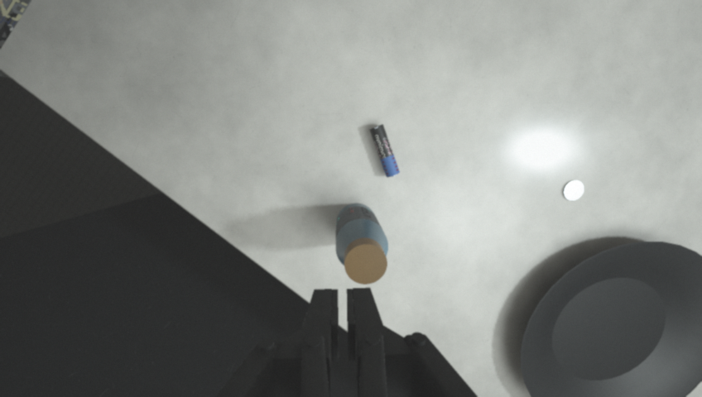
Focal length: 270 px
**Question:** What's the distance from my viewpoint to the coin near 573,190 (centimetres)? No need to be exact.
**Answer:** 29 centimetres

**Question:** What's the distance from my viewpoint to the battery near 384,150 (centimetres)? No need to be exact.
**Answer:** 26 centimetres

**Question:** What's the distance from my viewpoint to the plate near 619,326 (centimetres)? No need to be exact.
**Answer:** 32 centimetres

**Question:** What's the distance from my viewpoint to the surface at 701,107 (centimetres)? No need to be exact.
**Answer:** 28 centimetres

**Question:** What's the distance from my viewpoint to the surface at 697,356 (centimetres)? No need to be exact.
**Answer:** 32 centimetres

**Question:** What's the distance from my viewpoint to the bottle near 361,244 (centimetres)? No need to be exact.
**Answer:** 18 centimetres

